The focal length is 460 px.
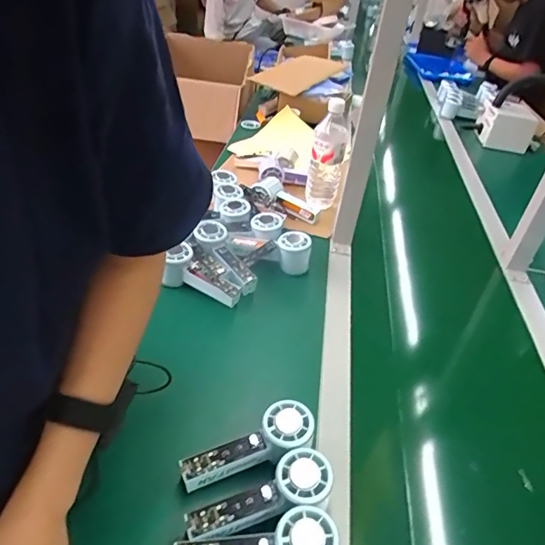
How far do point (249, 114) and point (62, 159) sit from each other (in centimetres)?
115.7

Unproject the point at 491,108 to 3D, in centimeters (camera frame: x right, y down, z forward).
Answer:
(64.6, -48.3, 134.8)

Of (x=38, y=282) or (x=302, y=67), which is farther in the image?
(x=302, y=67)

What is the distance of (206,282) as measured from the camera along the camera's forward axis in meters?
0.716

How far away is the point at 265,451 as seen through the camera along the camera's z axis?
0.503 m

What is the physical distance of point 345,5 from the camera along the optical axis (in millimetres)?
2217

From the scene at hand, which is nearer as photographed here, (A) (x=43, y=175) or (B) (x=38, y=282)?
(A) (x=43, y=175)

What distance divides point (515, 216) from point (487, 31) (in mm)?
1194

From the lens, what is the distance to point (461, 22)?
2007 mm

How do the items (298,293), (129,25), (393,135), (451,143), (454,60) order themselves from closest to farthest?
(129,25)
(298,293)
(451,143)
(454,60)
(393,135)

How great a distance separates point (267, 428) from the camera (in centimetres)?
50.7

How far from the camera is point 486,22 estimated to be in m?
1.948

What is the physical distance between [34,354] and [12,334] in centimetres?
2.3

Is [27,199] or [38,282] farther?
[38,282]

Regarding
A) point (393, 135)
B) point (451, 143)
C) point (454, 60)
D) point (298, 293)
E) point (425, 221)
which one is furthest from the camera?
point (393, 135)

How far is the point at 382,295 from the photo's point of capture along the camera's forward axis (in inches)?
65.22

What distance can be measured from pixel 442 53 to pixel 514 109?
962 millimetres

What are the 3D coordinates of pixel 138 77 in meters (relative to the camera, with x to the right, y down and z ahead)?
(-0.073, -0.106, 0.249)

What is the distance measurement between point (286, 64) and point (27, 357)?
142.7 cm

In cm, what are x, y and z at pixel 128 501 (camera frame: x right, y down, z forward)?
(-15.6, 25.0, 49.9)

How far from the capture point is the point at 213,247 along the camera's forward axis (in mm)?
774

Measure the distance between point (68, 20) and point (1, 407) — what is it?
0.239 meters

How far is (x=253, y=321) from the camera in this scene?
0.721 meters
